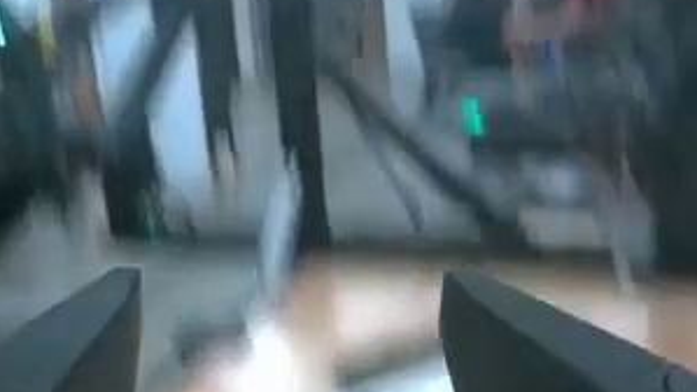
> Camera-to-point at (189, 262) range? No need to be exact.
85cm.
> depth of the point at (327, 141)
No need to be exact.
79cm.
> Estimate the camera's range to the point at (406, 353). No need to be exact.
60cm.
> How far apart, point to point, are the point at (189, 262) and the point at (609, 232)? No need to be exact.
44cm.
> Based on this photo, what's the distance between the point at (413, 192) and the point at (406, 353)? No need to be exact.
25cm.
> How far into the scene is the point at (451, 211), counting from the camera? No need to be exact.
81cm.
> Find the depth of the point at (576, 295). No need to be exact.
71cm.
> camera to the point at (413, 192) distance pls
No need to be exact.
81cm.
